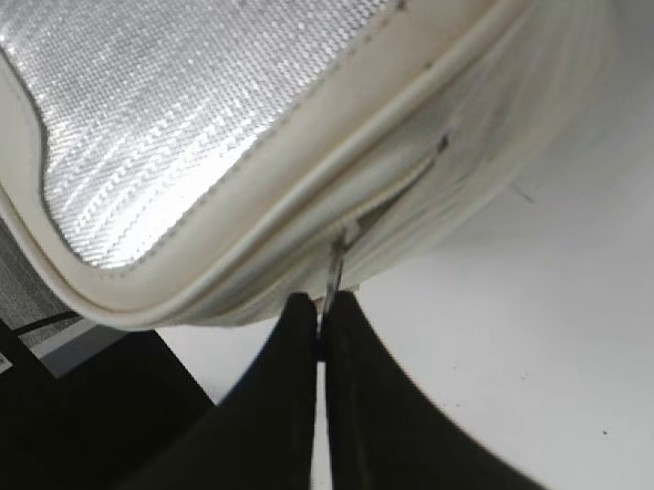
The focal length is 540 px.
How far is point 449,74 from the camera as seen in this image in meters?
0.09

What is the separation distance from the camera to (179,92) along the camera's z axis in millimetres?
117

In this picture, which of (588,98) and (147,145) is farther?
(588,98)

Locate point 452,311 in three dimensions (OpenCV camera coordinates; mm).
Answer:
(52, 28, 227)

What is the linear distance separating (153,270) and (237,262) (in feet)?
0.07

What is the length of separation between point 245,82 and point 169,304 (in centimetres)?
4.9

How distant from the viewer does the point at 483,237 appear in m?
0.22

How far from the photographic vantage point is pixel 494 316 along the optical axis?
0.22 metres

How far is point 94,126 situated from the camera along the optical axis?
131 millimetres

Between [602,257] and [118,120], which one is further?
[602,257]

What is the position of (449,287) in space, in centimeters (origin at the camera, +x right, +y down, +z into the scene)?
(5.1, 1.7, 22.7)

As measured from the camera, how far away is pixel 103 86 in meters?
0.13

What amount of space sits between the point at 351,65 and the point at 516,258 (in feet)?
0.47

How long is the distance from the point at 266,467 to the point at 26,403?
486 mm

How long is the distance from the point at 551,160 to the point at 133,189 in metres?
0.15

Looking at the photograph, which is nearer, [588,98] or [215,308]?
[215,308]

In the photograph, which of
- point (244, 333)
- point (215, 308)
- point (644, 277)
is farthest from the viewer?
point (244, 333)

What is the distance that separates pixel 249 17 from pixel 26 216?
0.259ft

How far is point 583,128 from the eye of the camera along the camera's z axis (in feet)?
0.66

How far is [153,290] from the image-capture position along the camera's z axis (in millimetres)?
119

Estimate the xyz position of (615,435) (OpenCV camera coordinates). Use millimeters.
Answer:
(107, 71, 205)

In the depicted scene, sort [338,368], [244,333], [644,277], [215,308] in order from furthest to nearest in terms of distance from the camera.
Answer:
[244,333] → [644,277] → [215,308] → [338,368]

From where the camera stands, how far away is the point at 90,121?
0.433ft
